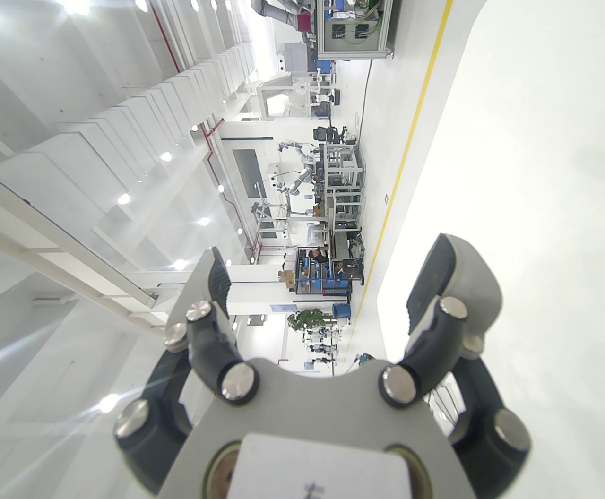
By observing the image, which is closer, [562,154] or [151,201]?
[562,154]

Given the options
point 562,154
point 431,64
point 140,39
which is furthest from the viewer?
point 140,39

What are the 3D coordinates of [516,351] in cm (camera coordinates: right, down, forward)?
(25.9, 15.6, 27.9)

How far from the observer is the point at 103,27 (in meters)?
3.346

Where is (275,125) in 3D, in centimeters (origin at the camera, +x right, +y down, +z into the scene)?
(-133.3, -316.7, 614.4)

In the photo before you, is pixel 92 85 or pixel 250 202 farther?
pixel 250 202

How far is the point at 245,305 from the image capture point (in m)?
5.991

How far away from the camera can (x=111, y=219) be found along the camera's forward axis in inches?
141.89

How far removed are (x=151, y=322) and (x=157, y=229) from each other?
2051 millimetres

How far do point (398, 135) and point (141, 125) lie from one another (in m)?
3.873

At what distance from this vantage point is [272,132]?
6.215 m

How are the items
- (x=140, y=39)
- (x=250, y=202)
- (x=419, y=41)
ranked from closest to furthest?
(x=419, y=41) < (x=140, y=39) < (x=250, y=202)

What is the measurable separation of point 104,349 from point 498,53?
597.8cm

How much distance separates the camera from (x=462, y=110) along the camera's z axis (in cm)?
38.0

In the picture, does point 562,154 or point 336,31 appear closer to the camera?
point 562,154

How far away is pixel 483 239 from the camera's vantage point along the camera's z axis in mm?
333

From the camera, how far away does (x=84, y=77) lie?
3191 millimetres

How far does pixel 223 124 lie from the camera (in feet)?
20.441

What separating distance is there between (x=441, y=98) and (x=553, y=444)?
6.471 ft

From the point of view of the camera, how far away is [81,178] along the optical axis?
2.625 metres

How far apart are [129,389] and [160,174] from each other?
427.4cm

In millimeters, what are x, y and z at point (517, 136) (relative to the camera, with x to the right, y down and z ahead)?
(257, -127, 275)

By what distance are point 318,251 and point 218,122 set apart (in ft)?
15.082
